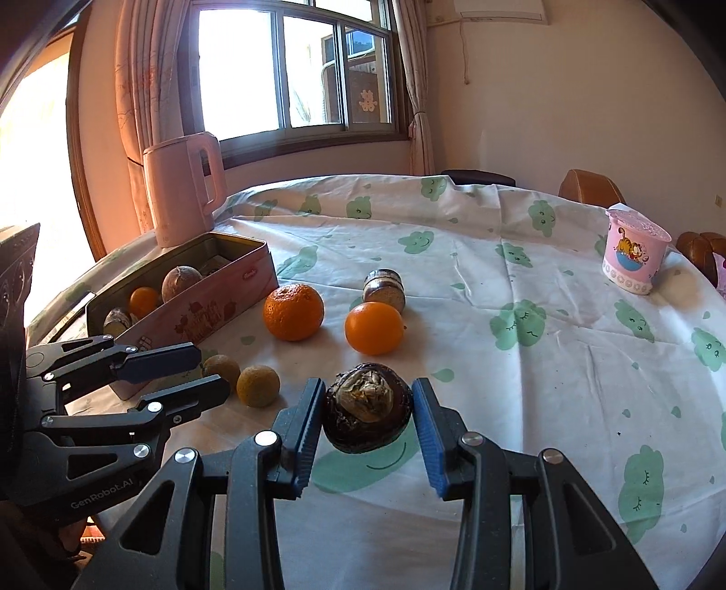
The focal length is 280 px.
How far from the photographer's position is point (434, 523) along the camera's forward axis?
95 mm

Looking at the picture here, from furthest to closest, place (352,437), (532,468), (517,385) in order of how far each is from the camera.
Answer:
1. (517,385)
2. (352,437)
3. (532,468)

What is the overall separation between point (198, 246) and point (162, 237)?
0.23 meters

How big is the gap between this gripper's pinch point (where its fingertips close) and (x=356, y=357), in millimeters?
59

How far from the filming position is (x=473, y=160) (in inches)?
82.48

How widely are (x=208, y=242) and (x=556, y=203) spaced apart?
1.671 ft

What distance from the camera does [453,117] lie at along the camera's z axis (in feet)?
6.43

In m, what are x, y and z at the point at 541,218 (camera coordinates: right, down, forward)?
(0.253, -0.136, 0.329)

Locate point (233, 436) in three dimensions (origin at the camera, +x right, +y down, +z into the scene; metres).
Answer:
(-0.078, 0.072, 0.138)

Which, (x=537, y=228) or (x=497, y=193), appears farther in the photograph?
(x=497, y=193)

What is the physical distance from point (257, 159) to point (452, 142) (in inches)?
71.04

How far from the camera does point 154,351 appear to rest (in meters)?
0.13

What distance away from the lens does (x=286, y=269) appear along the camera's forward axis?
30.2 centimetres

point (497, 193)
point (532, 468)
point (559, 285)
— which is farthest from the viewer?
point (497, 193)

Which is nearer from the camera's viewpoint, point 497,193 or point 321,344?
point 321,344

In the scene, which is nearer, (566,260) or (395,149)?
(566,260)

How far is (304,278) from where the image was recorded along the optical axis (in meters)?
0.28

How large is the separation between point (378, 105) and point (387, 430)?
2.43m

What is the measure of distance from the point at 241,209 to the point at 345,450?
0.53 m

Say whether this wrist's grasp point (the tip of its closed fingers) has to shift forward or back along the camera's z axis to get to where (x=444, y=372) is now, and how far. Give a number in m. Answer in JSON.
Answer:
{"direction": "forward", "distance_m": 0.040}

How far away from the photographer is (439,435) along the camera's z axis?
3.05 inches

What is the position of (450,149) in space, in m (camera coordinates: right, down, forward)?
(0.778, -1.499, 2.163)

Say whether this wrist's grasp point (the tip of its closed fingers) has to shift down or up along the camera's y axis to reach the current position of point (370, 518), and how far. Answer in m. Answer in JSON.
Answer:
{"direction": "down", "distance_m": 0.056}

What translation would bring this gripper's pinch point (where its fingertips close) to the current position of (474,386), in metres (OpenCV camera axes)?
(0.065, 0.009, 0.028)

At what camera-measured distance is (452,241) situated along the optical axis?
1.091 feet

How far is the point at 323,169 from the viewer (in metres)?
1.53

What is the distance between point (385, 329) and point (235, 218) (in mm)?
460
